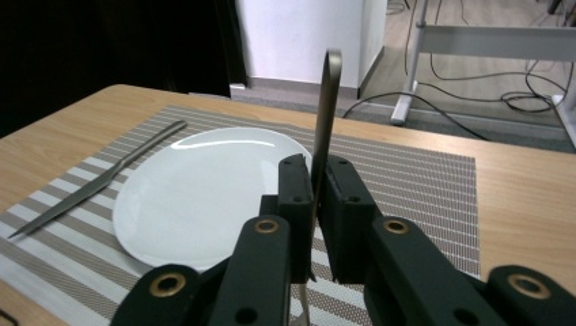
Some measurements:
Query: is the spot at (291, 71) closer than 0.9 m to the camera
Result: nope
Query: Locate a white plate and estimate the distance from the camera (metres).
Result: (205, 197), 0.301 m
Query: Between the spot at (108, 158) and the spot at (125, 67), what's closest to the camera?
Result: the spot at (108, 158)
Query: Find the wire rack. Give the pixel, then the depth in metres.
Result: I don't see the wire rack anywhere in the frame.
